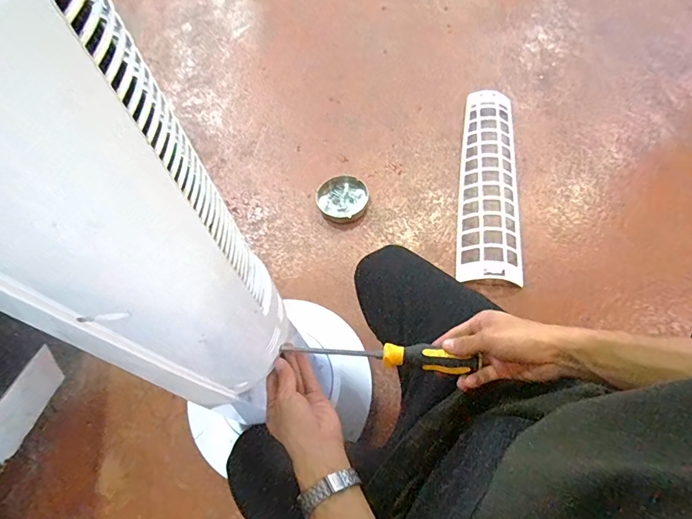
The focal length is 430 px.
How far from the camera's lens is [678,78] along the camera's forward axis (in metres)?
1.12

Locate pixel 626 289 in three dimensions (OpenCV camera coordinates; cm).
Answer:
(55.8, 5.9, 86.1)

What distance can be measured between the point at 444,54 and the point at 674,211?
706 mm

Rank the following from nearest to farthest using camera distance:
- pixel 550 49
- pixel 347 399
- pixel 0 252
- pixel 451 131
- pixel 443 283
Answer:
pixel 0 252 < pixel 443 283 < pixel 347 399 < pixel 451 131 < pixel 550 49

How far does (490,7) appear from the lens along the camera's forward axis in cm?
131.1

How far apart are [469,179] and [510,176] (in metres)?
0.09

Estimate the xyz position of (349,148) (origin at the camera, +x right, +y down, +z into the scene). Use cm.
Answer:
(0.9, -28.3, 110.4)

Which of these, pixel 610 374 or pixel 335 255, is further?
pixel 335 255

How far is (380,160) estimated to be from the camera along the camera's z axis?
3.553ft

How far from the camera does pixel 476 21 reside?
4.252ft

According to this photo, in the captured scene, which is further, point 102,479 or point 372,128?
point 372,128

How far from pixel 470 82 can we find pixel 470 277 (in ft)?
1.94

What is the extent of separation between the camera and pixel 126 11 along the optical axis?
1457 mm

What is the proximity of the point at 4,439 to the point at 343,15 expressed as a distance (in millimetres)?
1369

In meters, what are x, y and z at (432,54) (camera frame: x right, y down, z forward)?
(0.248, -0.588, 1.242)

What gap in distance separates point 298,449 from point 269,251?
1.941 feet

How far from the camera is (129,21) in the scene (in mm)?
1432

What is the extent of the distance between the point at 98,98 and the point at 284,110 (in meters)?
1.03

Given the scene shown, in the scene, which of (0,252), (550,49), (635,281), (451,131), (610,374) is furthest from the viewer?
(550,49)

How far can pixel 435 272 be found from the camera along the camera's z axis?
0.68 m

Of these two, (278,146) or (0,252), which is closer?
(0,252)

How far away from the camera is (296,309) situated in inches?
33.81

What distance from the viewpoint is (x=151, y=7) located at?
57.66 inches
